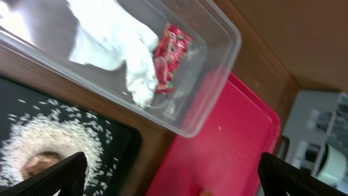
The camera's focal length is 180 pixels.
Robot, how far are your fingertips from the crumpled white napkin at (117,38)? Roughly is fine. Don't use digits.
twenty-two centimetres
